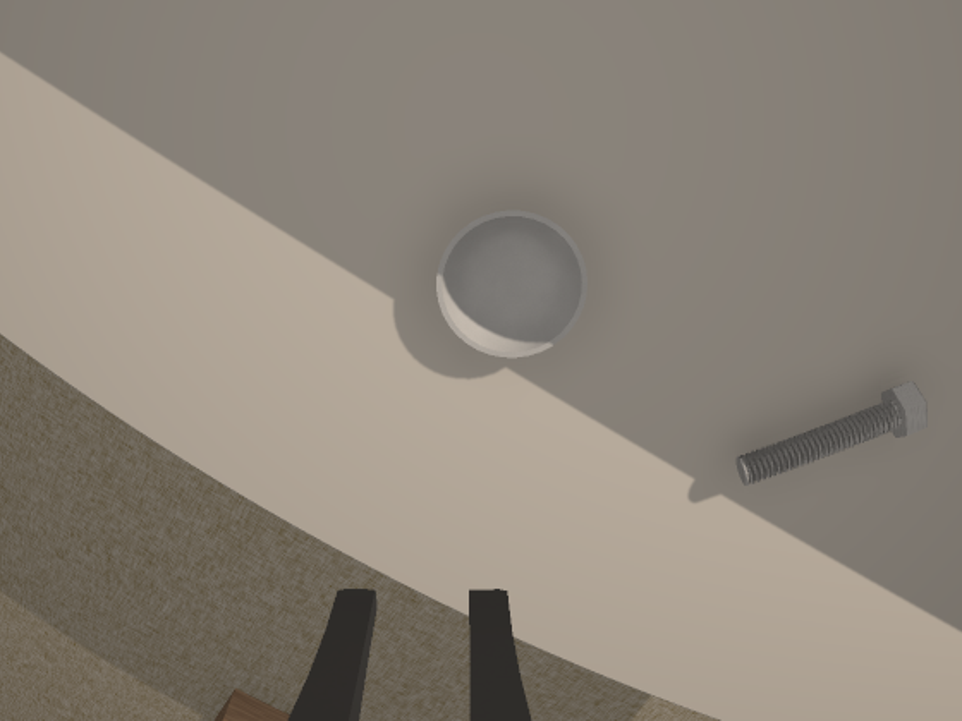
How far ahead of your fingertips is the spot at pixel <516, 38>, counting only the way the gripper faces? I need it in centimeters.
About 27.1 cm.
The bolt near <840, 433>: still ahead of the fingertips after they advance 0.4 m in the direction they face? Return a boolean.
False
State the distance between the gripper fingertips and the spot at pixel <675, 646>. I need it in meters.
About 0.409 m.
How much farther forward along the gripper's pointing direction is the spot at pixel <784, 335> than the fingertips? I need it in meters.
About 0.270 m.
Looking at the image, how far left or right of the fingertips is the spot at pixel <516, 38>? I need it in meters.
Right: 0.033 m.
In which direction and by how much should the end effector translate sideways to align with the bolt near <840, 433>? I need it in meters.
Right: 0.231 m.
